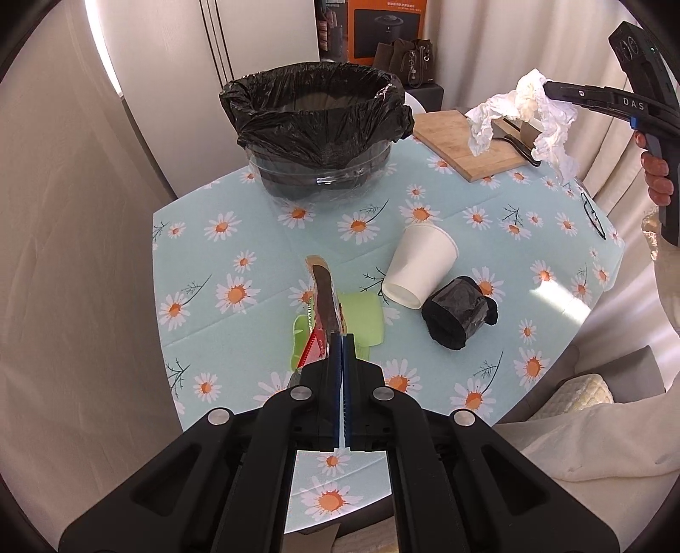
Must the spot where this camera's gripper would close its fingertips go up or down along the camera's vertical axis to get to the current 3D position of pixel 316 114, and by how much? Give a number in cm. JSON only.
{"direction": "up", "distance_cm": 20.8}

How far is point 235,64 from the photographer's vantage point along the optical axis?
87.5 centimetres

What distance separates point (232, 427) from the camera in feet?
0.207

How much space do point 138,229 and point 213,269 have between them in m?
0.644

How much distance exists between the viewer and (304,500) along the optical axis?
21.1cm

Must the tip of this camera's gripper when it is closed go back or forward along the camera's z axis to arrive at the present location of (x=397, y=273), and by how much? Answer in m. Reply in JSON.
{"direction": "forward", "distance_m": 0.162}

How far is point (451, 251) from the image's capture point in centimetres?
30.4

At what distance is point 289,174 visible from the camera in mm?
322

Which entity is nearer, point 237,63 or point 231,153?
point 237,63

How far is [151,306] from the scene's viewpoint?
25.27 inches

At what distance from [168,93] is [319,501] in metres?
1.492

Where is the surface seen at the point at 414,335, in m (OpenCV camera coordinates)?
(0.092, 0.072, 0.306)

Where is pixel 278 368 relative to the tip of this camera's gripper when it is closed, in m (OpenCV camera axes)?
(-0.072, 0.075, 0.162)

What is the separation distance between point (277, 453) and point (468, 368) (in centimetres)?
29.5

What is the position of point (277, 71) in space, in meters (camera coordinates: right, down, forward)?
(-0.108, -0.357, 0.345)

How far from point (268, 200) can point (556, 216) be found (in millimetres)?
579

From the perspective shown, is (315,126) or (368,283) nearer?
(315,126)

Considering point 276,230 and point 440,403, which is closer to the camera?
point 440,403

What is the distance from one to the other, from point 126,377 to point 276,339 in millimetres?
415

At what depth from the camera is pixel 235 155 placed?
4.297ft

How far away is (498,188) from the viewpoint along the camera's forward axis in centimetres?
43.5

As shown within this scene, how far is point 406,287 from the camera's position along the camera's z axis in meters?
0.280

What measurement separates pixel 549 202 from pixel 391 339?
1.567ft

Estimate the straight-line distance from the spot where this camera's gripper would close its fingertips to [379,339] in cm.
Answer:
17.9

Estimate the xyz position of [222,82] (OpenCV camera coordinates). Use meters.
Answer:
(-0.569, -0.947, 0.923)

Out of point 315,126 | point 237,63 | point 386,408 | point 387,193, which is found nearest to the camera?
point 386,408

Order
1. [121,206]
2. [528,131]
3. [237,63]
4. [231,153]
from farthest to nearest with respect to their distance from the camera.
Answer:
[231,153], [237,63], [121,206], [528,131]
